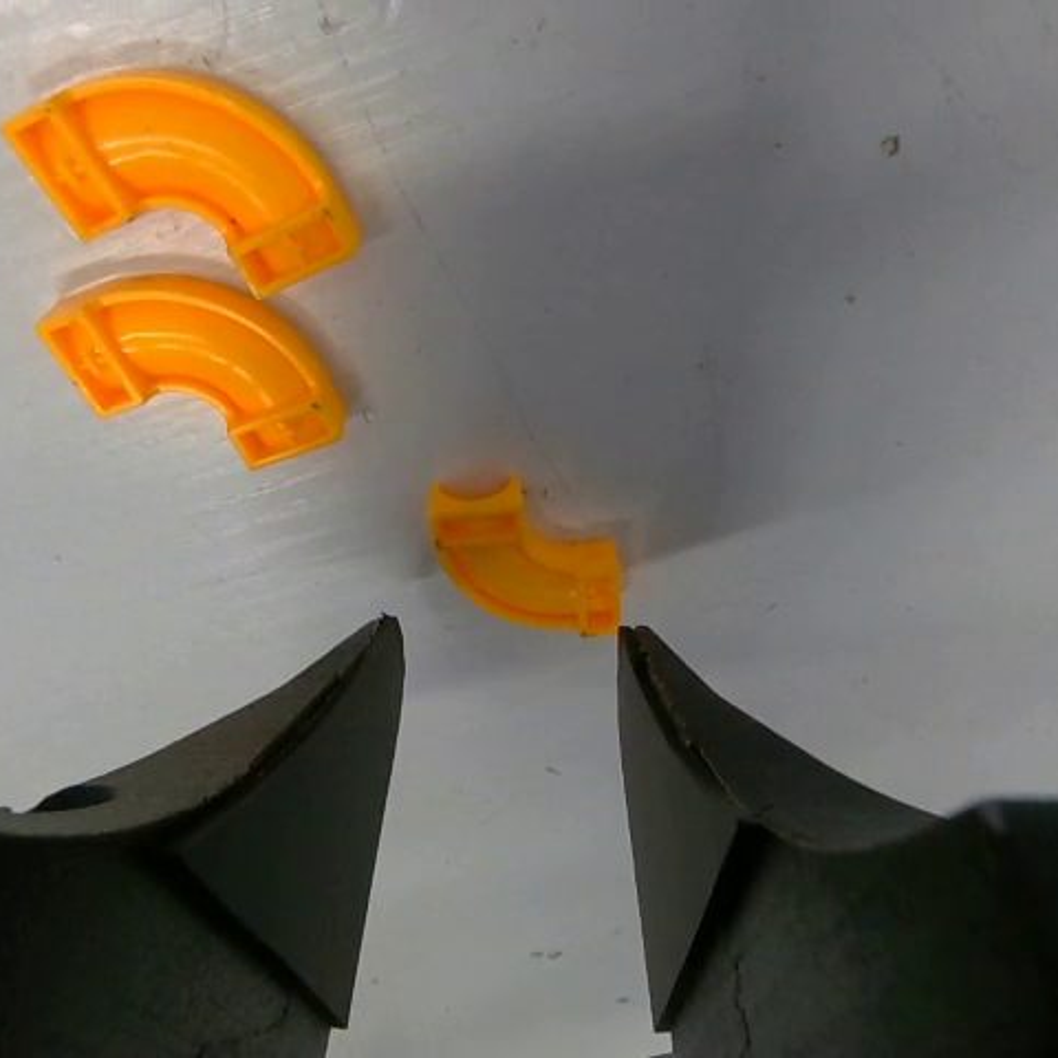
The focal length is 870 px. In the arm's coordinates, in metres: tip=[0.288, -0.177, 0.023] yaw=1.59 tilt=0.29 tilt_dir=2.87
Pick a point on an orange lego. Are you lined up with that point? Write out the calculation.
Orange lego: pixel (530, 563)
Going straight down, the gripper lands at: (504, 604)
Gap right in the image ≈ 0.005 m
Gap up in the image ≈ 0.007 m
Image right, in the arm's axes = (cos(yaw), sin(yaw)) = (cos(1.59), sin(1.59)) = (-0.019, 1.000)
Image up, in the arm's axes = (-sin(yaw), cos(yaw)) = (-1.000, -0.019)
Move = gap right × image right + gap up × image up = 0.005 × (-0.019, 1.000) + 0.007 × (-1.000, -0.019) = (-0.007, 0.005) m
Goal = tip + move = (0.288, -0.177) + (-0.007, 0.005) = (0.281, -0.172) m
Length of the move = √((-0.007)² + 0.005²) = 0.009 m
Lined up (within 0.02 m)? 0.009 < 0.02, so yes
